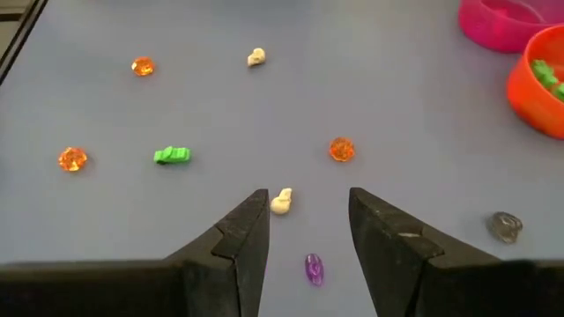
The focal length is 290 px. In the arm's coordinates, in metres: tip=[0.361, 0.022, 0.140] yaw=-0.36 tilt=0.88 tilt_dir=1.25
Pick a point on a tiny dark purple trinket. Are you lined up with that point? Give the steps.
Tiny dark purple trinket: at (314, 264)
Spot straight below the gripper: (302, 266)
Error right in the picture ≈ 0.009 m
Error up in the picture ≈ 0.000 m
Picture right, in the arm's axes = (cos(yaw), sin(yaw)) = (cos(-0.36), sin(-0.36)) = (0.936, -0.352)
Picture up, in the arm's axes = (-sin(yaw), cos(yaw)) = (0.352, 0.936)
Move = error right × picture right + error up × picture up = 0.009 × (0.936, -0.352) + 0.000 × (0.352, 0.936) = (0.008, -0.003) m
Goal = tip + move = (0.361, 0.022) + (0.008, -0.003) = (0.369, 0.019) m
Length of the move = √(0.008² + (-0.003)²) = 0.009 m
Lined up (within 0.02 m)? 0.009 < 0.02, so yes
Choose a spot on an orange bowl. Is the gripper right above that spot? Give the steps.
Orange bowl: at (539, 108)
Spot straight below the gripper: (302, 266)
Error right in the picture ≈ 0.221 m
Error up in the picture ≈ 0.129 m
Picture right, in the arm's axes = (cos(yaw), sin(yaw)) = (cos(-0.36), sin(-0.36)) = (0.936, -0.352)
Picture up, in the arm's axes = (-sin(yaw), cos(yaw)) = (0.352, 0.936)
Move = error right × picture right + error up × picture up = 0.221 × (0.936, -0.352) + 0.129 × (0.352, 0.936) = (0.252, 0.043) m
Goal = tip + move = (0.361, 0.022) + (0.252, 0.043) = (0.613, 0.065) m
Length of the move = √(0.252² + 0.043²) = 0.256 m
Lined up (within 0.02 m)? 0.256 ≥ 0.02, so no
